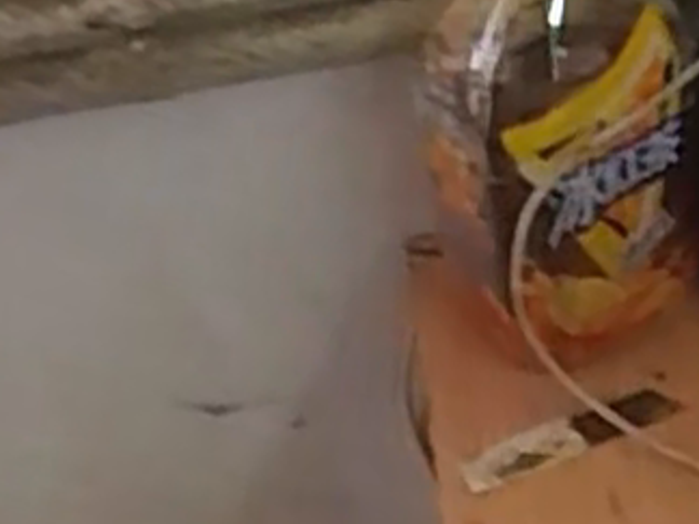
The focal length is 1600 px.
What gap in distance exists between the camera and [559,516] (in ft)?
1.944

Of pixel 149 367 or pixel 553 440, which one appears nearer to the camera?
pixel 553 440

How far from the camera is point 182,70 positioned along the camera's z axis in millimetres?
642

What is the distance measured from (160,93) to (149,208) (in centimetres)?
7.8

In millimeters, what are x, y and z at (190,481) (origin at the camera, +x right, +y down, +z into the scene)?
(-82, 115, 843)

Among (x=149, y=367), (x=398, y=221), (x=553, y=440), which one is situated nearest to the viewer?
(x=553, y=440)

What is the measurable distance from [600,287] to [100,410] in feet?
0.995

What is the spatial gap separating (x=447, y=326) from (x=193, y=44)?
153 millimetres

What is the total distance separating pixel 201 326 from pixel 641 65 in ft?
0.974

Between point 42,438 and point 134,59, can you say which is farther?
point 42,438

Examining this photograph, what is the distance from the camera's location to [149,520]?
0.859 meters

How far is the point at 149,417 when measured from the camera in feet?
2.673

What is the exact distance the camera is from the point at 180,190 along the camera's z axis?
69.7 centimetres

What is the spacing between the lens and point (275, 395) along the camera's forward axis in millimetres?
805

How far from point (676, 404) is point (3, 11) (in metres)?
0.298

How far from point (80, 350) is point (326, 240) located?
13.9cm

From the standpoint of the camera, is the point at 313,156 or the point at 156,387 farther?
the point at 156,387

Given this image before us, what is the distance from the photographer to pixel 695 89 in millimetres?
569

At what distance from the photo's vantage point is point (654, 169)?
58.7 cm

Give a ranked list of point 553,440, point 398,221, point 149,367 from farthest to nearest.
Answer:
point 149,367
point 398,221
point 553,440

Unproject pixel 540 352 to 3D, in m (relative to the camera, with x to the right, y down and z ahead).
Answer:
(0.074, 0.035, 0.613)

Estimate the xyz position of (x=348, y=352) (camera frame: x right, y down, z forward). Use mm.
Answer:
(0, 44, 785)

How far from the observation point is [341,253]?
0.731 m
